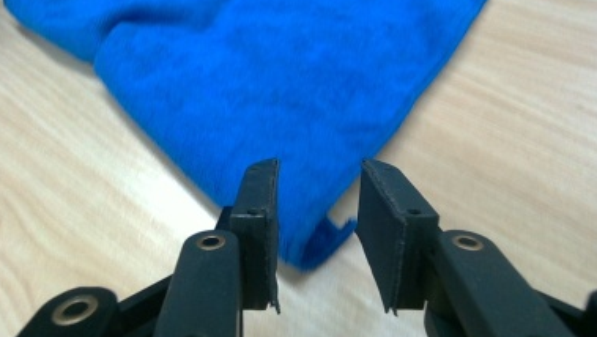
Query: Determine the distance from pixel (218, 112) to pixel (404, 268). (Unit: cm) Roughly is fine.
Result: 14
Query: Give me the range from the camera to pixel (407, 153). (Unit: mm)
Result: 171
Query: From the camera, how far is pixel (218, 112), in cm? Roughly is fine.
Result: 18
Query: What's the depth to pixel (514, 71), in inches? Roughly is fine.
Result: 8
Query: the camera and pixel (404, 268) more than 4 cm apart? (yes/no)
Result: Yes
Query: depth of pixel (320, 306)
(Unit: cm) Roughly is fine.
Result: 13
